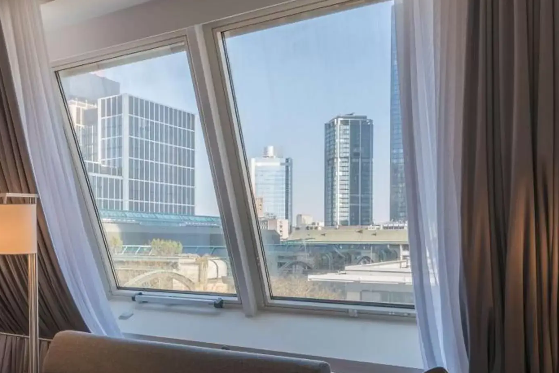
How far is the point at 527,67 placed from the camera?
8.23 ft

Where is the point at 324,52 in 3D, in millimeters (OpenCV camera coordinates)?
(224, -742, 3594)

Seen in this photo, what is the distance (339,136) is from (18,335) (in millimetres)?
2668

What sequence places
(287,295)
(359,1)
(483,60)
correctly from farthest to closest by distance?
(287,295) → (359,1) → (483,60)

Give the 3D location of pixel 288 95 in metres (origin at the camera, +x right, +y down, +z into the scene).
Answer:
(0.03, -0.53, 3.72)

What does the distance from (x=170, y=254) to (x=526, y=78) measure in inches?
102

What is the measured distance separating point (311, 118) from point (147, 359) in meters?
1.75

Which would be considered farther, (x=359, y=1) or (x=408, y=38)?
(x=359, y=1)

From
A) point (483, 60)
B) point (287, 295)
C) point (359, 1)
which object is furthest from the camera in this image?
point (287, 295)

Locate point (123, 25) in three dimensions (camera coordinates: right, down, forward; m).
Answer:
(-0.99, -1.02, 3.76)

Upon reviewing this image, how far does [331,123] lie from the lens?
12.1 ft

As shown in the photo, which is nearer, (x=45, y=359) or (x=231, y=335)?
(x=45, y=359)

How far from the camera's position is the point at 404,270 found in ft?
12.0

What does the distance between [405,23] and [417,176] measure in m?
0.64

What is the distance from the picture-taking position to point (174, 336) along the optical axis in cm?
393

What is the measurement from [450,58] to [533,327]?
1.11 metres

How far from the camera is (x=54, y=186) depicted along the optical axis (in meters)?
3.53

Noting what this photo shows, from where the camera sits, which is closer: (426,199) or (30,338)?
(426,199)

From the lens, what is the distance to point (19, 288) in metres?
3.85

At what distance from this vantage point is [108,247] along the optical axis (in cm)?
450

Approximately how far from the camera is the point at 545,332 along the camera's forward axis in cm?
256

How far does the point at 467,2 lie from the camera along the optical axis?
261 centimetres

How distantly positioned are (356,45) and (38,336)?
2.67 meters
